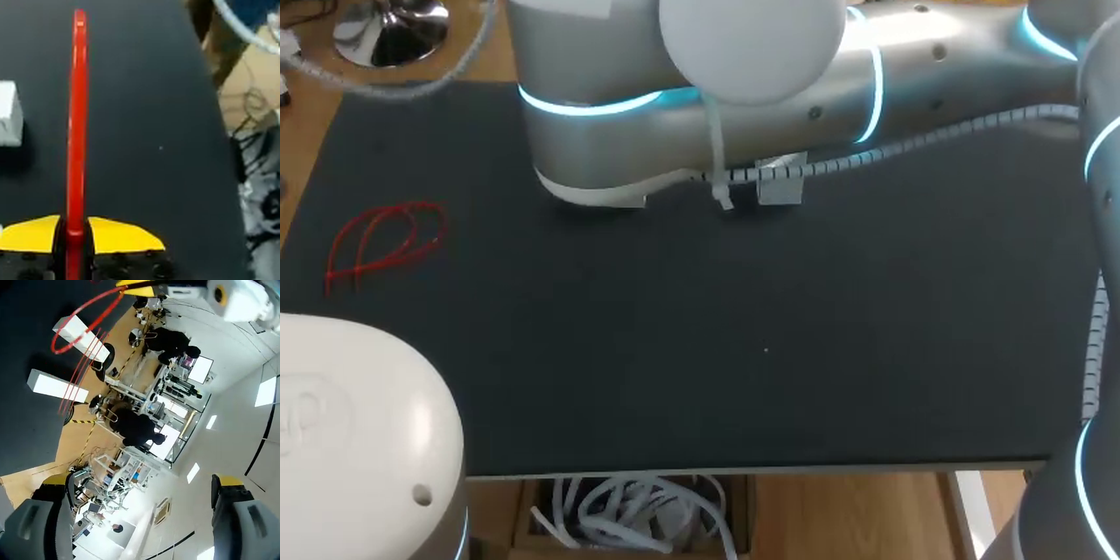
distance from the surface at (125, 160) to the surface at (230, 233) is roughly 23.6 centimeters
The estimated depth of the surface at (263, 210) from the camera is 122.7 centimeters.
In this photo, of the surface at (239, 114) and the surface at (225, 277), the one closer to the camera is the surface at (225, 277).
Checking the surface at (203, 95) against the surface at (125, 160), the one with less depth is the surface at (125, 160).
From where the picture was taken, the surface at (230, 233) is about 51.9 centimeters away.
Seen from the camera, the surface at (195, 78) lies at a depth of 65.0 centimeters.
